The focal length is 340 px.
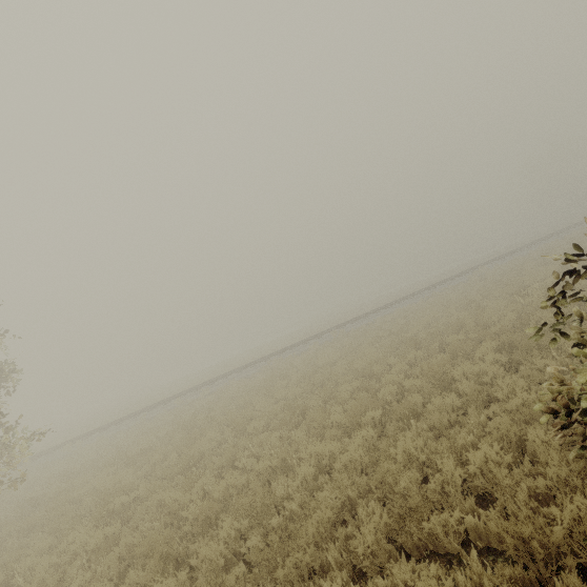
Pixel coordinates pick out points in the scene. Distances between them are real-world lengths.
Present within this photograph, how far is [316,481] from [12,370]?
12.6 m

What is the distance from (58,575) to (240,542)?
4382 millimetres

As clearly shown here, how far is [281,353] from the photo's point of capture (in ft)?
83.8

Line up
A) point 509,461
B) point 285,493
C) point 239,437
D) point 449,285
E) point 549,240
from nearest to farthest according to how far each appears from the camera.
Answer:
point 509,461 → point 285,493 → point 239,437 → point 449,285 → point 549,240

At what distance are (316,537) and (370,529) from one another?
0.91 m

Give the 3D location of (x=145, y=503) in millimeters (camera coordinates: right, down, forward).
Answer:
(-3418, 4907, 8010)

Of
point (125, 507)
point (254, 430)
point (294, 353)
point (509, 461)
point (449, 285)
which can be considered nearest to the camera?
point (509, 461)

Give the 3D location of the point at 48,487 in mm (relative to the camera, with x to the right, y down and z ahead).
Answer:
(-9898, 7926, 14166)

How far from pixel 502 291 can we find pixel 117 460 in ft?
59.6

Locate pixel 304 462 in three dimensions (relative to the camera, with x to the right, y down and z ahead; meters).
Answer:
(0.25, 3.55, 7.04)

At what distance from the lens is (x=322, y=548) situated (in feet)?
15.0

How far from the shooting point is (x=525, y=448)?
16.5 ft

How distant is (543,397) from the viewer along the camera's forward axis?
2300 millimetres

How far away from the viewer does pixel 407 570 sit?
3.68 m

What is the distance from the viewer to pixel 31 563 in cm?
735

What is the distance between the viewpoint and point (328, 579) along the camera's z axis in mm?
3784

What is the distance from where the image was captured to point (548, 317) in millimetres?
8633

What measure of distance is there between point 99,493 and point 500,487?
10981 mm

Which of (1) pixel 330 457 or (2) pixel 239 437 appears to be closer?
(1) pixel 330 457

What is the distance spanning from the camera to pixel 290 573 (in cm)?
406

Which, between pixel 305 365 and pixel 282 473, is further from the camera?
pixel 305 365

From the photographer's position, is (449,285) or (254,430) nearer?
(254,430)
